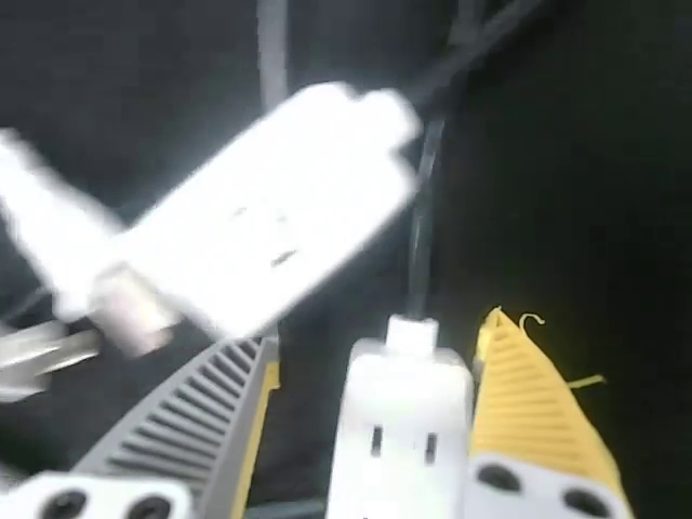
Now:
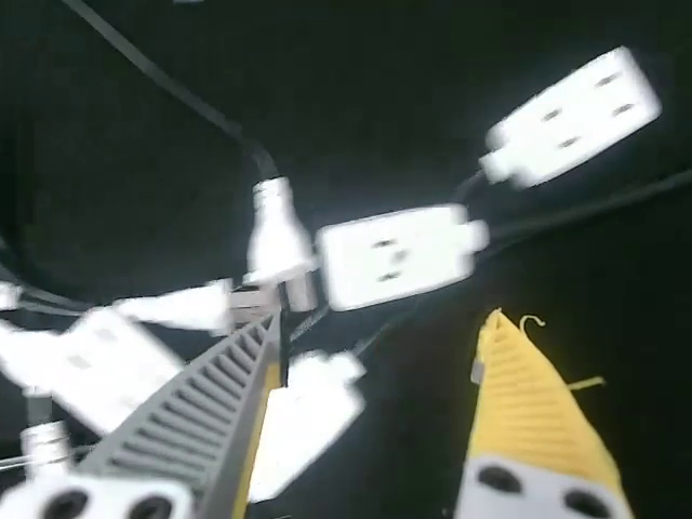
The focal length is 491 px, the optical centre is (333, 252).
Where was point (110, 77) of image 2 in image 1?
out of view
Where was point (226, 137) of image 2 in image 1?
out of view
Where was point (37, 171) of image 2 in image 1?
out of view
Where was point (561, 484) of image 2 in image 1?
on the gripper
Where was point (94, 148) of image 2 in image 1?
out of view
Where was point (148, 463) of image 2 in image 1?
on the gripper
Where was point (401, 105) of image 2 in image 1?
out of view
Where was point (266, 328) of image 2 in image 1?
moved
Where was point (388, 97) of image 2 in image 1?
out of view
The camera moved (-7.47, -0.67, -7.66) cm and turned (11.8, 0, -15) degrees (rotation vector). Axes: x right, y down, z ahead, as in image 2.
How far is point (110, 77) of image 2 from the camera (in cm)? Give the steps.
Match in image 1: out of view, so can't triangulate
Depth ≈ 19.4 cm
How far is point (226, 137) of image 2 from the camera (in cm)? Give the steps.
Match in image 1: out of view, so can't triangulate
Depth ≈ 19.3 cm
